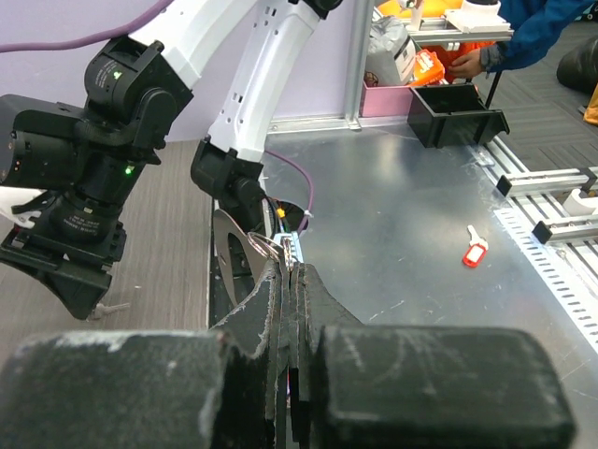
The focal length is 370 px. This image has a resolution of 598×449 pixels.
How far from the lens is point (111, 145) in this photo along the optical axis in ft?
1.03

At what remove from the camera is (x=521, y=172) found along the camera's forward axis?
0.69m

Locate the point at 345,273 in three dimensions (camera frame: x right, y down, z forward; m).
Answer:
(0.065, 0.067, 0.522)

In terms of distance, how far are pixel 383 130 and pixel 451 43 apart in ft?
1.91

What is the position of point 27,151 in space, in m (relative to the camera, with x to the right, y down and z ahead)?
(-0.203, -0.056, 0.271)

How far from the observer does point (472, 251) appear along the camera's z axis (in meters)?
0.55

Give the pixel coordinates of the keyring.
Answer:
[288, 249]

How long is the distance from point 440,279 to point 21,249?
49.4cm

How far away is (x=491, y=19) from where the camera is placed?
3.647ft

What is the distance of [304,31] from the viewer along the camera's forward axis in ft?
1.40

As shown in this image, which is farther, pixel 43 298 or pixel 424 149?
pixel 424 149

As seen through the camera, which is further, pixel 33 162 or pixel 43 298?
pixel 43 298

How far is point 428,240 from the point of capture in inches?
22.34

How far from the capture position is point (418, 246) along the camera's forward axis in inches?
22.03

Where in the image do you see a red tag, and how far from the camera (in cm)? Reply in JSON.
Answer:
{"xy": [475, 251], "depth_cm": 54.6}

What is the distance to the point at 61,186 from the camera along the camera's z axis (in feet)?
1.01

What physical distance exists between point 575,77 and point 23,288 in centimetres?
330.9

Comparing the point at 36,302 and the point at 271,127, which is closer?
the point at 36,302

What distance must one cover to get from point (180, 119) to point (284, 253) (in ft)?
2.31
